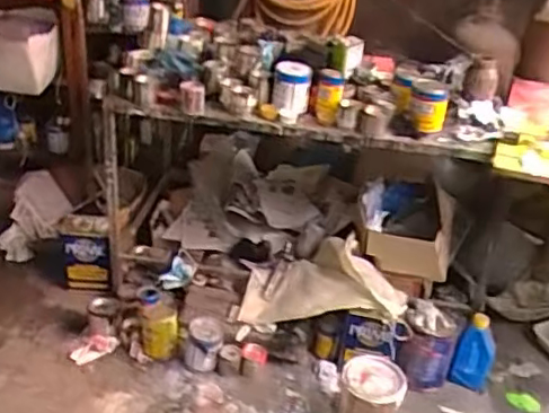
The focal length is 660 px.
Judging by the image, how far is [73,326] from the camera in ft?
6.973

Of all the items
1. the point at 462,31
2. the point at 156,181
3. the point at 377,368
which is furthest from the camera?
the point at 156,181

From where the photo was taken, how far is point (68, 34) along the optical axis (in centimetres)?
244.1

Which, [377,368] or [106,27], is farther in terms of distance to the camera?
[106,27]

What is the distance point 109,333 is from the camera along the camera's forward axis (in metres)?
2.058

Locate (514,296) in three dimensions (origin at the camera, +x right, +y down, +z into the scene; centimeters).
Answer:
(79.8, 29.7, 217.5)

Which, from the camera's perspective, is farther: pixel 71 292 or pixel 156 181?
pixel 156 181

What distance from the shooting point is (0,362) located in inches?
79.49

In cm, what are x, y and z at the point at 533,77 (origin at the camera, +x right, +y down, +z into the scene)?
(83.6, -41.6, 208.8)

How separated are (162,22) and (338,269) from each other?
0.932 m

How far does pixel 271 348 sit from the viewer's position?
6.744 ft

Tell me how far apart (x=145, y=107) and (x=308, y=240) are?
0.708m

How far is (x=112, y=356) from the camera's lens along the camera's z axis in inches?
79.69

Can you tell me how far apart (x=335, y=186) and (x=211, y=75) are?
2.258 feet

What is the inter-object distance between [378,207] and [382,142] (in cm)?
26.2

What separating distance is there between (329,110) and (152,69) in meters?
0.542

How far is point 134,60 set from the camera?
2039 mm

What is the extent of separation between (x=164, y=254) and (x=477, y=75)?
46.16 inches

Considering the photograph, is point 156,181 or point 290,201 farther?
point 156,181

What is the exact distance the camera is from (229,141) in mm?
2605

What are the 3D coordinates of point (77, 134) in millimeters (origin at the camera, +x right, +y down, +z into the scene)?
(-794, -289, 2648)

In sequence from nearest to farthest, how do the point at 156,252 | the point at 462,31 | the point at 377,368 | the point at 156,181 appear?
the point at 377,368
the point at 462,31
the point at 156,252
the point at 156,181

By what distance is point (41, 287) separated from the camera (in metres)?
2.299
